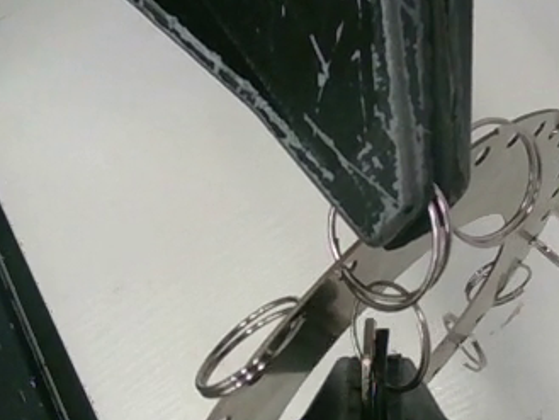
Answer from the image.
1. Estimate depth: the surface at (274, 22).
That's 0.107 metres.
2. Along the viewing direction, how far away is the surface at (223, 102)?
0.480 metres, roughly.
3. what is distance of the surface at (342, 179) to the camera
0.106 metres.
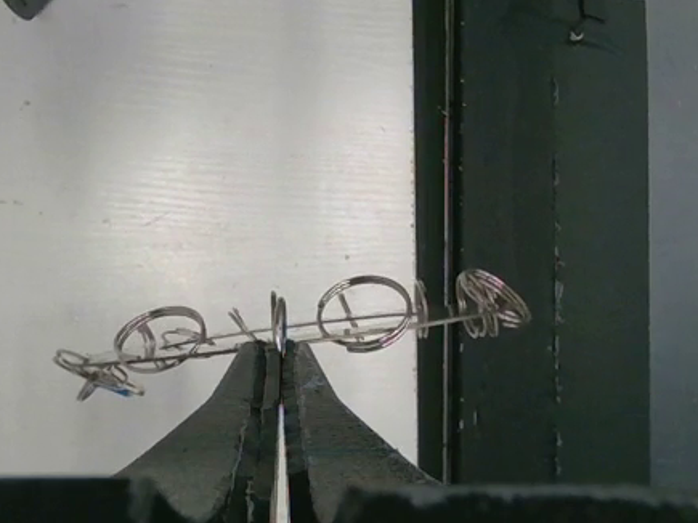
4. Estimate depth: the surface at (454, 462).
That's 0.413 metres.
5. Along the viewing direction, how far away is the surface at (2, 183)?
0.343 metres, roughly.
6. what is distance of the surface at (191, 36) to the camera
0.378 metres.
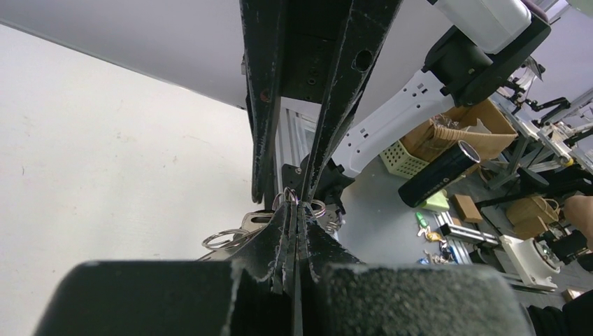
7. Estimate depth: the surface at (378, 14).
That's 0.129 metres.
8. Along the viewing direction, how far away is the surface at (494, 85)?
0.404 metres, roughly.
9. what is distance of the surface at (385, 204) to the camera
0.772 metres.
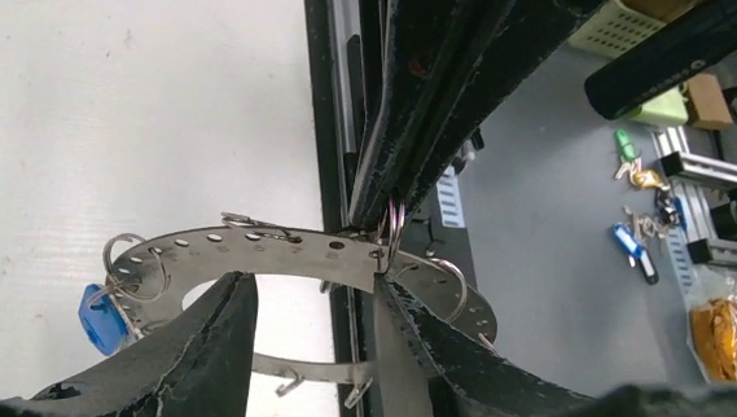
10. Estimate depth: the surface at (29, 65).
That's 0.398 metres.
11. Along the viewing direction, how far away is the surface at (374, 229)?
0.152 metres, roughly.
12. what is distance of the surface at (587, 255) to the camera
0.656 metres.
